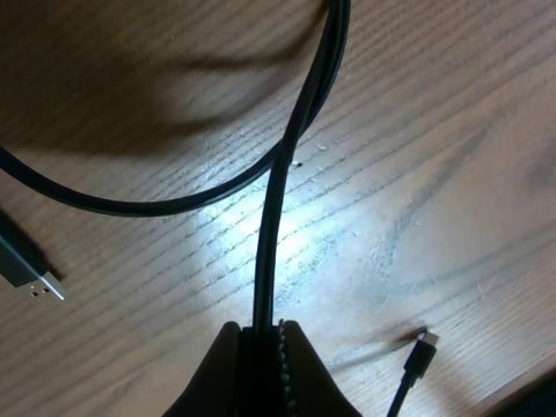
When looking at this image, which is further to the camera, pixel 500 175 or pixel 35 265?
pixel 500 175

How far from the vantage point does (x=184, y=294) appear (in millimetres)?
162

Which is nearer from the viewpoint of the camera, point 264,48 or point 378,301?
point 264,48

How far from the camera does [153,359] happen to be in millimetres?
171

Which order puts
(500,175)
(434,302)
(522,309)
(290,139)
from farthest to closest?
1. (522,309)
2. (434,302)
3. (500,175)
4. (290,139)

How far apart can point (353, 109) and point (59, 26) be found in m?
0.10

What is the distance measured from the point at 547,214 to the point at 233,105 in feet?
0.58

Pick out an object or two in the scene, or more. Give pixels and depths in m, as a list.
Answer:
- flat plug (12, 254): 0.129 m

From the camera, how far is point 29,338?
15.0 cm

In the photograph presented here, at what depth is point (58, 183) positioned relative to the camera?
130 mm

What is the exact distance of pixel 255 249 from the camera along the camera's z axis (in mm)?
162

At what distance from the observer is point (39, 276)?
0.14 m

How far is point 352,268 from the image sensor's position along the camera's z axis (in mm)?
181

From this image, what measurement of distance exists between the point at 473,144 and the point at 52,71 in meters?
0.17

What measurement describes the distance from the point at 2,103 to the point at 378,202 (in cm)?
14.6

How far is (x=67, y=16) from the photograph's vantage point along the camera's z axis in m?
0.11

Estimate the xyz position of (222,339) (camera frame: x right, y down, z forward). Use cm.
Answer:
(-1.2, 2.8, 8.0)

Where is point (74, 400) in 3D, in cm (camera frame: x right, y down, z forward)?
(-9.4, 8.9, 16.8)
